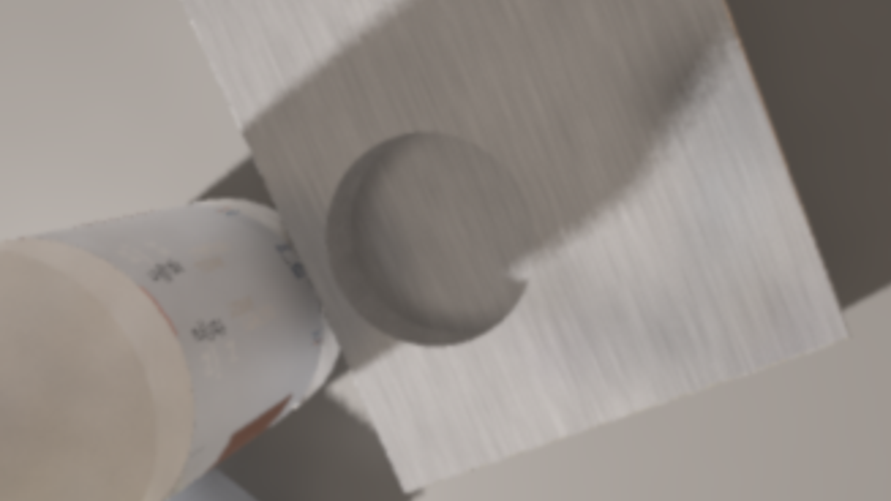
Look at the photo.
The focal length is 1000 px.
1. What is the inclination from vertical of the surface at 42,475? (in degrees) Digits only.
35
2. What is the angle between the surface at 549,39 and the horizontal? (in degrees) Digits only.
0
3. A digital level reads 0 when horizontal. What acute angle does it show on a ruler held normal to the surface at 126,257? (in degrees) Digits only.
0
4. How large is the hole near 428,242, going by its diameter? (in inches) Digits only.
2
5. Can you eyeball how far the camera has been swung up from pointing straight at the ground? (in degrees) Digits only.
18
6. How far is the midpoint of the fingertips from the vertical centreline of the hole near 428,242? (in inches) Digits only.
2
